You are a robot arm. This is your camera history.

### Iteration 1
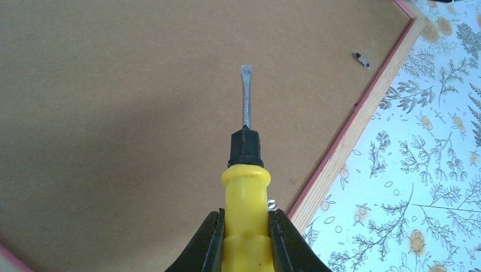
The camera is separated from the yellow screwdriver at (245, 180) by 8.8 centimeters.
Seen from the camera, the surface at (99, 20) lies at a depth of 17.6 centimeters.

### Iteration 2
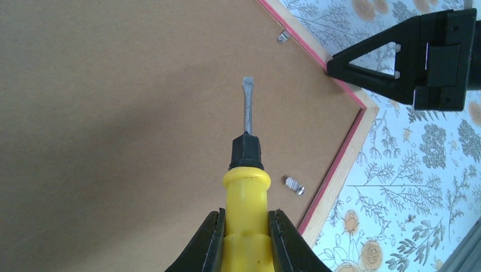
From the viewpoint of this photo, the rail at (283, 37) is 25.4 centimeters away.
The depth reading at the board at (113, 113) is 17.1 centimeters.
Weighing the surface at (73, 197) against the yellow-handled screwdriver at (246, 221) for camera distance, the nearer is the yellow-handled screwdriver at (246, 221).

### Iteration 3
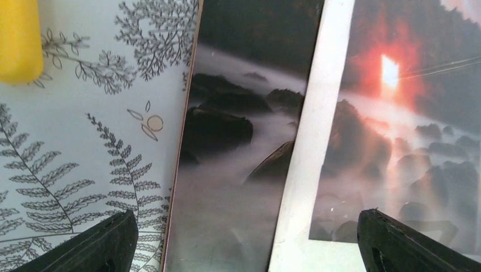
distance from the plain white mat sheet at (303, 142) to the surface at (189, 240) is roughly 8.4 centimeters
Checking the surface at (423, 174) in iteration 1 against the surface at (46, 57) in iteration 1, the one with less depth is the surface at (46, 57) in iteration 1.
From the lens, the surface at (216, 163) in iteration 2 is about 19.3 centimeters away.
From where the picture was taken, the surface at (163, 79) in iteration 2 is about 19.2 centimeters away.
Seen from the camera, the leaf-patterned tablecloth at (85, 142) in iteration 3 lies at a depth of 10.3 centimeters.
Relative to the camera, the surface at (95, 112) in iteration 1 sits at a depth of 15.9 centimeters.
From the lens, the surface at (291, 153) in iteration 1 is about 20.1 centimeters away.
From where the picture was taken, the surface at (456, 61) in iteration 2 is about 16.3 centimeters away.
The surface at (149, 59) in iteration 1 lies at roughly 17.9 centimeters from the camera.
